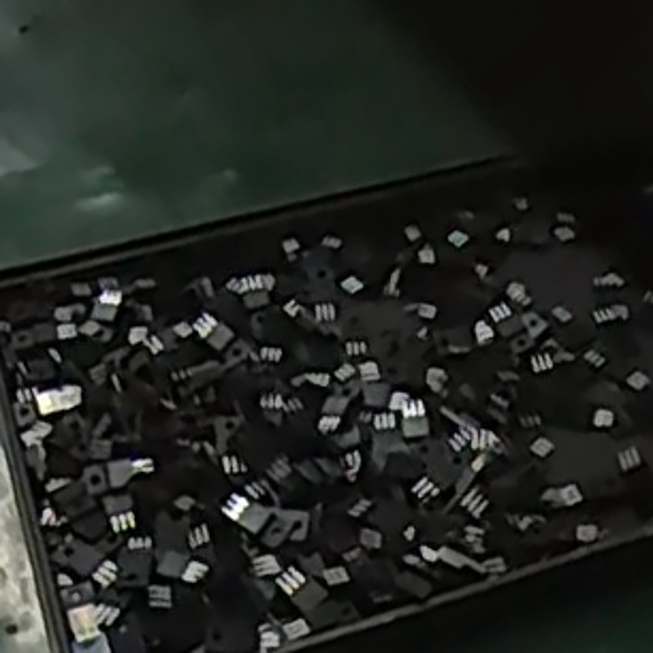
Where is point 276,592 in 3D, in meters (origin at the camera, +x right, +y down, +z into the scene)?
(-0.015, 0.081, 0.391)

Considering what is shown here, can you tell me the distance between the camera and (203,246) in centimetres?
50.3

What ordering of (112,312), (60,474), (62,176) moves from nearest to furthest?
(60,474) < (112,312) < (62,176)

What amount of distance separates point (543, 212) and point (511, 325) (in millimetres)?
70

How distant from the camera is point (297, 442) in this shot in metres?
0.432

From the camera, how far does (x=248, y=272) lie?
504mm

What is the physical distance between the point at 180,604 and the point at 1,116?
288mm

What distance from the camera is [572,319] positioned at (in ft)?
1.591

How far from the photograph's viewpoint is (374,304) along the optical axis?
49.4cm

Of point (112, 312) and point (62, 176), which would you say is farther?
point (62, 176)

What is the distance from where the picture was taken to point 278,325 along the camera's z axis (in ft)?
1.605

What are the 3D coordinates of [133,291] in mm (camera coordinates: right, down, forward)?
(-71, -13, 488)

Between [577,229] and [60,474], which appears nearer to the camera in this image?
[60,474]

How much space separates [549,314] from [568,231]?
0.052 meters

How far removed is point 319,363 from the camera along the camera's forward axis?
473mm

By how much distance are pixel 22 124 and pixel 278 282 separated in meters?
0.165

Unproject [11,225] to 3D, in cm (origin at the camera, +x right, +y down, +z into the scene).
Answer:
(-13.0, -4.1, 55.1)

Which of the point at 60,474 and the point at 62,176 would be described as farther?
the point at 62,176

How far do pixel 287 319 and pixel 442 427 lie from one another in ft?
0.266

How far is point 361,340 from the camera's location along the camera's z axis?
47.7cm

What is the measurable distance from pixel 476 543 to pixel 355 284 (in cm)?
13.8

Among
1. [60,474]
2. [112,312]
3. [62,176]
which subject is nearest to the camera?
[60,474]

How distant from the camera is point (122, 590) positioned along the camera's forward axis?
0.393 meters
